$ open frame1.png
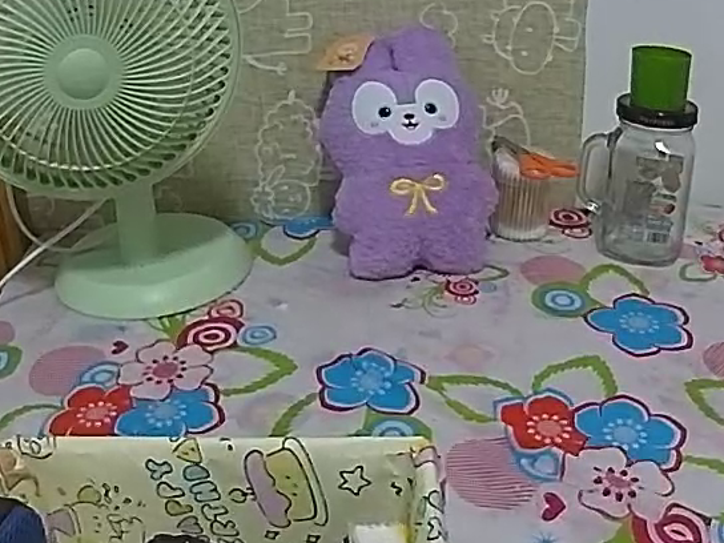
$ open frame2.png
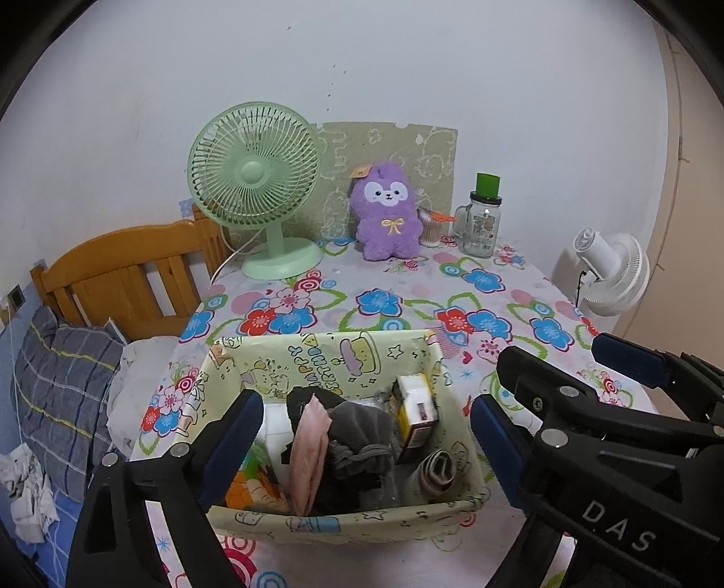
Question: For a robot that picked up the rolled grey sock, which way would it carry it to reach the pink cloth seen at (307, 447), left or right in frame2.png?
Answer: left

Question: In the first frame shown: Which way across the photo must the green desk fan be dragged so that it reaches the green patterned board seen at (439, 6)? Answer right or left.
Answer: right

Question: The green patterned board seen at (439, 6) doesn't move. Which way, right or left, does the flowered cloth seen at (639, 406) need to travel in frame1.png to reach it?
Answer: left

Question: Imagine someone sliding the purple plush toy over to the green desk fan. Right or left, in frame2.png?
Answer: left

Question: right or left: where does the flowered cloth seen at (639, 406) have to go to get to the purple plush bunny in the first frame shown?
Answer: left

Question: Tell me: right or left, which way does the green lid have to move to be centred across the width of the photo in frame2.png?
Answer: left

